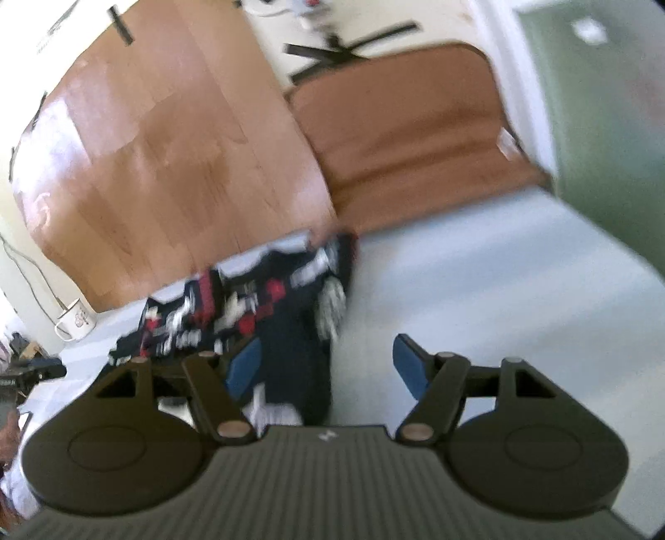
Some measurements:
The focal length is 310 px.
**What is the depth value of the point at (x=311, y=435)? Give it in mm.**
60 mm.

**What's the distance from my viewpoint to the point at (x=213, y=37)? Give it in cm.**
29 cm.

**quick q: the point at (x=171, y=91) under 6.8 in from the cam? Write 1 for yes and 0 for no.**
0

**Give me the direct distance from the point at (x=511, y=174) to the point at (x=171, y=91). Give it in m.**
0.48 m.

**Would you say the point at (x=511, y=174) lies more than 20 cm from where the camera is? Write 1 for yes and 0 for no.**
1

